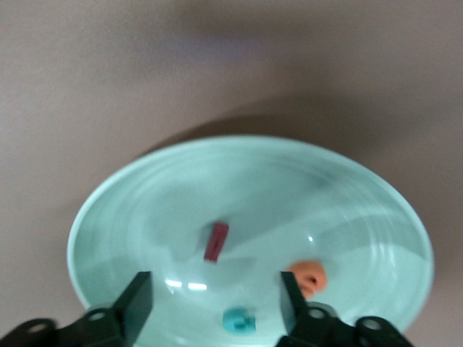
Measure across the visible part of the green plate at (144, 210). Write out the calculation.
True size ~ 17.8 cm
Edges: (68, 241), (430, 241)
Apparent size = 430 - 68 = 362 px
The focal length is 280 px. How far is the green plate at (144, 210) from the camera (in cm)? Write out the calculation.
Depth = focal length * true size / apparent size = 280 * 17.8 / 362 = 13.8 cm
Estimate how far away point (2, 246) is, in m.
0.18
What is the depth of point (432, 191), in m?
0.15
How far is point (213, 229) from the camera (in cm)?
15.8
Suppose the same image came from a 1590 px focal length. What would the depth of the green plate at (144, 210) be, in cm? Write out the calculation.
Depth = focal length * true size / apparent size = 1590 * 17.8 / 362 = 78.2 cm
